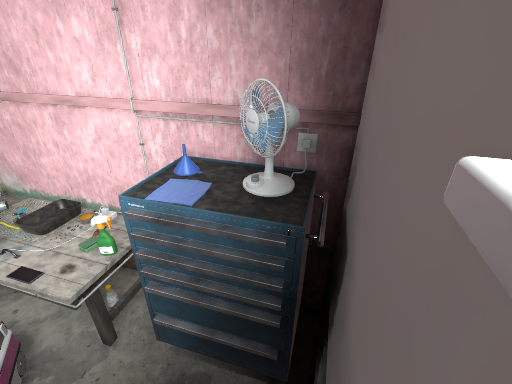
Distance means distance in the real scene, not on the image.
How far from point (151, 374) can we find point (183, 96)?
1382 mm

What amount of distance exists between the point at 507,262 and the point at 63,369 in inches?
72.99

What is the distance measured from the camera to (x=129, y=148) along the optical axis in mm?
1440

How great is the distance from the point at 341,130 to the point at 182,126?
2.468 feet

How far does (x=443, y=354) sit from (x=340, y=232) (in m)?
1.033

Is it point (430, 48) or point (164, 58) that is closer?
point (430, 48)

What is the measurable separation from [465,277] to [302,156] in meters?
1.022

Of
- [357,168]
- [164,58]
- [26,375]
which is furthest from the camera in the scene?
[26,375]

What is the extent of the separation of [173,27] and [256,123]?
2.026 feet

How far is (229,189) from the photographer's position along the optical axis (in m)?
1.017

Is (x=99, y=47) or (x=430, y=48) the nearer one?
(x=430, y=48)

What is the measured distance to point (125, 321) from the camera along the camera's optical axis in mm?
1563

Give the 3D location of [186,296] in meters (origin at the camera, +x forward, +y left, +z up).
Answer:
(1.056, 0.283, -0.426)

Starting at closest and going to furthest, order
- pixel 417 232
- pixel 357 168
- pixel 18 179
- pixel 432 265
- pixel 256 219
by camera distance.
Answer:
pixel 432 265
pixel 417 232
pixel 256 219
pixel 357 168
pixel 18 179

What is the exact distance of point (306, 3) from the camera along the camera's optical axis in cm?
92.2

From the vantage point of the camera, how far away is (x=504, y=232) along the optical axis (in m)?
0.092

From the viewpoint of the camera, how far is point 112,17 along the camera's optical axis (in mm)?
1142

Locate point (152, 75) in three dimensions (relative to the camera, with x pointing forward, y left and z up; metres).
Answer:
(1.210, 0.483, 0.544)

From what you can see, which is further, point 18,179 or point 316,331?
point 18,179

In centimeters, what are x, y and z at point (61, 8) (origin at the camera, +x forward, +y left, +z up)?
(119.1, 89.4, 84.4)

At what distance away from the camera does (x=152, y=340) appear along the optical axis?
1460 mm

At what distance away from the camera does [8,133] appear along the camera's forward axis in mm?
1666

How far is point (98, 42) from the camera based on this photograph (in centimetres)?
121.3
